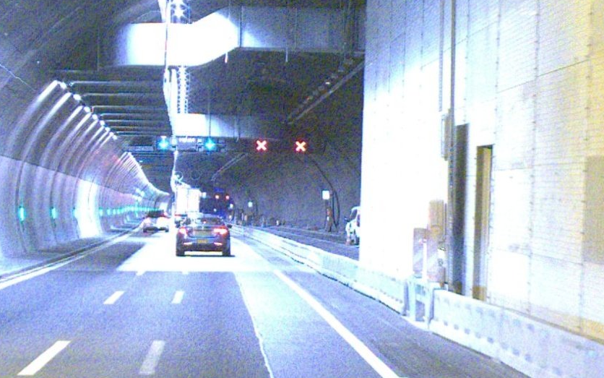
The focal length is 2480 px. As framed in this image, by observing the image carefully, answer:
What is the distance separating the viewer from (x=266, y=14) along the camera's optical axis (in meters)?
66.5

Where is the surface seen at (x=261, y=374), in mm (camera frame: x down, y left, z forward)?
(1750, 378, 23430)

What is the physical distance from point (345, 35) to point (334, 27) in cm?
38

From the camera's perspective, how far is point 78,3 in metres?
56.5

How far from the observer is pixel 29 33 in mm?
53278

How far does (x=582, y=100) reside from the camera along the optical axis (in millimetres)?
26358

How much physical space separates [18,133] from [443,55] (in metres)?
25.2

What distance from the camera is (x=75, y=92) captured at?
252 feet

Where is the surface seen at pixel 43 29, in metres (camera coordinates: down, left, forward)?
(-3.59, 5.85, 56.14)

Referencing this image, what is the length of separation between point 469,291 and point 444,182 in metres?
13.3

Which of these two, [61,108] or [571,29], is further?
[61,108]

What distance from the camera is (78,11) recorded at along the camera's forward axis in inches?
2288

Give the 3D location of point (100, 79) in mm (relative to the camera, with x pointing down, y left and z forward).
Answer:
(-3257, 6051, 74479)

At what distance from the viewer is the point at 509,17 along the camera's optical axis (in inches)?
1338

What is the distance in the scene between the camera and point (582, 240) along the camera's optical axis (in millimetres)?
25960

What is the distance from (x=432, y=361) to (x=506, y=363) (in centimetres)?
86

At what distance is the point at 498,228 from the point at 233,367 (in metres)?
10.9

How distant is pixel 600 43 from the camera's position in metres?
25.3

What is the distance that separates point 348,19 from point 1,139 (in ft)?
32.6
